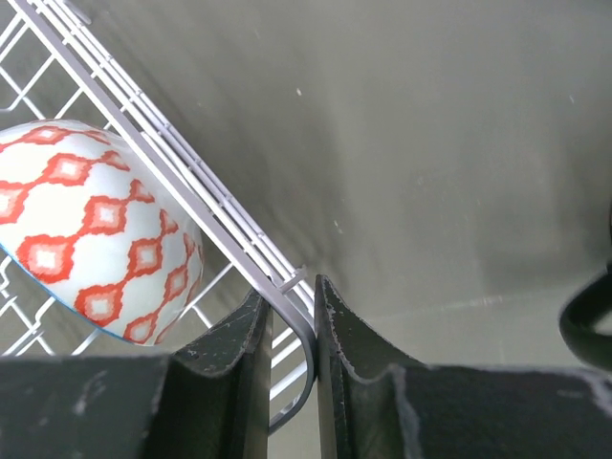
Input: does the spot at pixel (178, 82) sit further than 0.1 metres away from the lens
a) Yes
b) No
Output: a)
Input: Distance of the spot at pixel (32, 178) from camera < 0.09 metres?
a) No
b) Yes
Output: a)
Input: What's the distance to the spot at pixel (145, 164) from the camera position?
a) 0.09 metres
b) 0.25 metres
c) 0.15 metres
d) 0.41 metres
Output: c)
Input: Give the depth of the spot at pixel (464, 335) relative to the camera.
a) 0.41 metres
b) 0.21 metres
c) 0.11 metres
Output: b)
Input: I'd like the distance from the camera to the spot at pixel (313, 223).
a) 0.41 metres
b) 0.23 metres
Output: b)
Input: is the spot at pixel (366, 148) closer than 0.4 metres to the camera
a) No
b) Yes
Output: b)
Input: I'd like the distance from the camera to the spot at pixel (596, 91).
a) 0.90 metres
b) 0.19 metres
c) 0.42 metres
d) 0.09 metres
Output: b)
